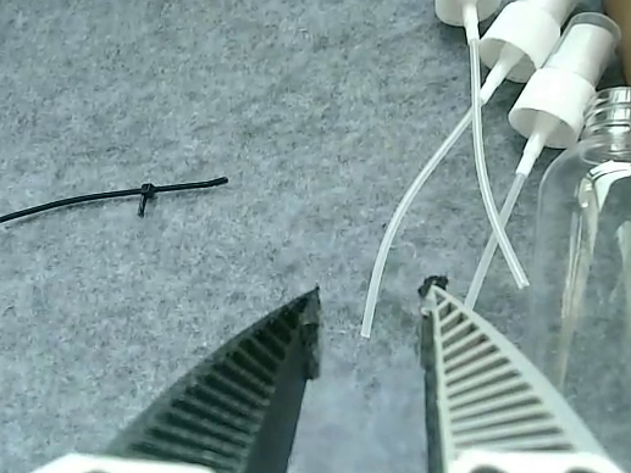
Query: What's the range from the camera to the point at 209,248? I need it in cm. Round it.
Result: 21 centimeters
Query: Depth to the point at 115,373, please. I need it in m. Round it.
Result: 0.21 meters
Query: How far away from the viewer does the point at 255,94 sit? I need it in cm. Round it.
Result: 23 centimeters
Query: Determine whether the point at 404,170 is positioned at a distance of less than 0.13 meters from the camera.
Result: no
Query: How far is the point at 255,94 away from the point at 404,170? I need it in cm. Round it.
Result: 7 centimeters
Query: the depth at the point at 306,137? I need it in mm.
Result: 214 millimeters
